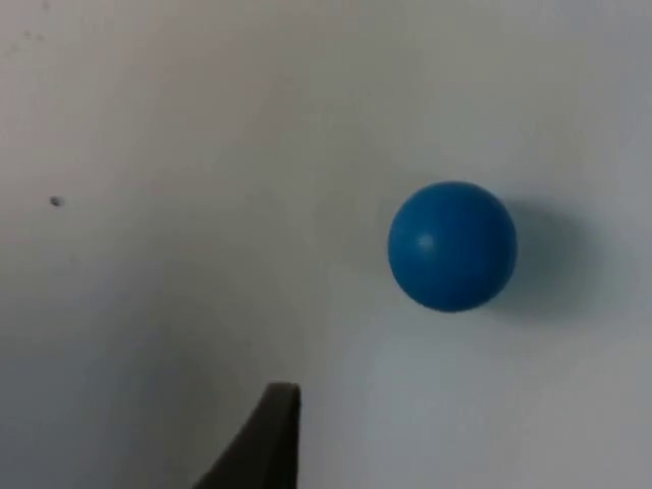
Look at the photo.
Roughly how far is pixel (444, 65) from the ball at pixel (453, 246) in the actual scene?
The distance separating pixel (444, 65) and the ball at pixel (453, 246) is roughly 70mm.
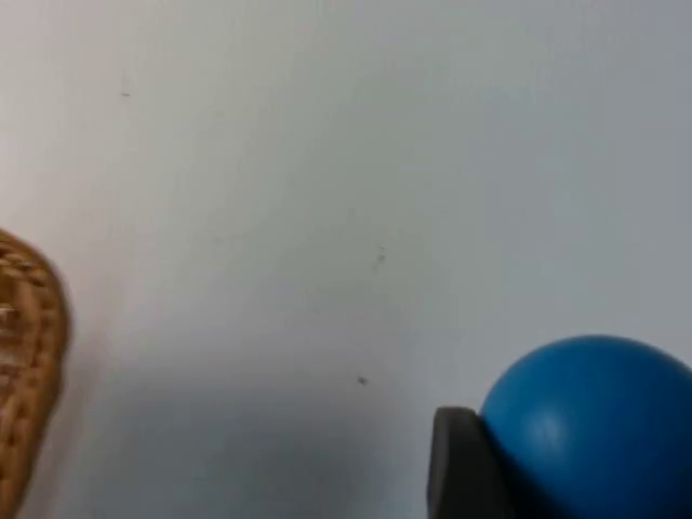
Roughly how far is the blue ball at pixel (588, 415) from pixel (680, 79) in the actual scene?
The distance separating the blue ball at pixel (588, 415) and pixel (680, 79) is roughly 387mm.
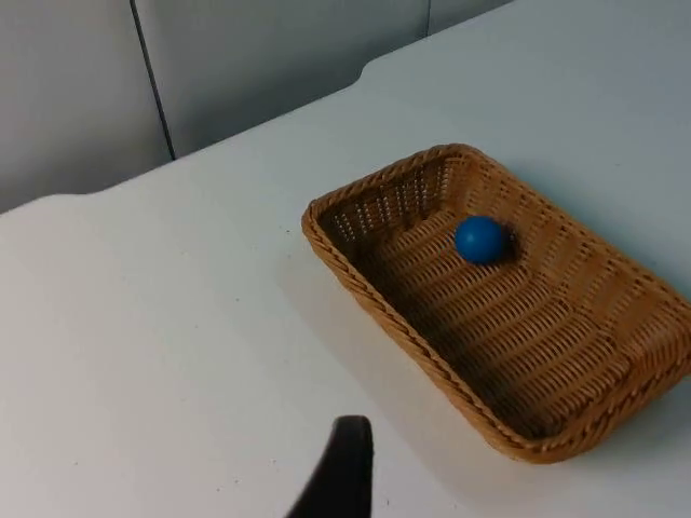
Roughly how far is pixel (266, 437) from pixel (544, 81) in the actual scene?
The distance separating pixel (266, 437) and pixel (544, 81) is roughly 574mm.
